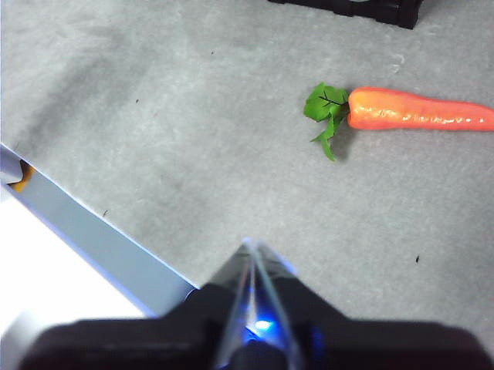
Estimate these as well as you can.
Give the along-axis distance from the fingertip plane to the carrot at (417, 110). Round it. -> 20 centimetres
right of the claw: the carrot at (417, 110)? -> yes
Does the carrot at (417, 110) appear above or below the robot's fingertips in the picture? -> above
